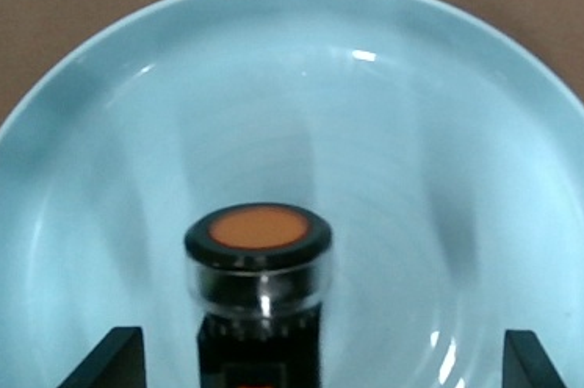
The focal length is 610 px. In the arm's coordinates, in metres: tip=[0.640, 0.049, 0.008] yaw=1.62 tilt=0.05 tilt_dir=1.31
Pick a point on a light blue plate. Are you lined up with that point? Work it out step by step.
Light blue plate: at (514, 158)
Spot straight below the gripper: (323, 362)
Offset right in the picture ~ 0.054 m
Offset up in the picture ~ 0.053 m
Picture right, in the arm's axes = (cos(yaw), sin(yaw)) = (cos(1.62), sin(1.62)) = (-0.049, 0.999)
Picture up, in the arm's axes = (-sin(yaw), cos(yaw)) = (-0.999, -0.049)
Move = offset right * picture right + offset up * picture up = 0.054 * (-0.049, 0.999) + 0.053 * (-0.999, -0.049) = (-0.056, 0.051) m
Target = tip + move = (0.640, 0.049) + (-0.056, 0.051) = (0.584, 0.100) m
Length of the move = sqrt((-0.056)**2 + 0.051**2) = 0.076 m
Lined up (within 0.02 m)? 0.076 >= 0.02, so no
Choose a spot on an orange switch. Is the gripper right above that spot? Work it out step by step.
Orange switch: at (257, 291)
Spot straight below the gripper: (323, 362)
Offset right in the picture ~ -0.014 m
Offset up in the picture ~ 0.031 m
Picture right, in the arm's axes = (cos(yaw), sin(yaw)) = (cos(1.62), sin(1.62)) = (-0.049, 0.999)
Picture up, in the arm's axes = (-sin(yaw), cos(yaw)) = (-0.999, -0.049)
Move = offset right * picture right + offset up * picture up = -0.014 * (-0.049, 0.999) + 0.031 * (-0.999, -0.049) = (-0.030, -0.016) m
Target = tip + move = (0.640, 0.049) + (-0.030, -0.016) = (0.610, 0.033) m
Length of the move = sqrt((-0.030)**2 + (-0.016)**2) = 0.034 m
Lined up (within 0.02 m)? 0.034 >= 0.02, so no
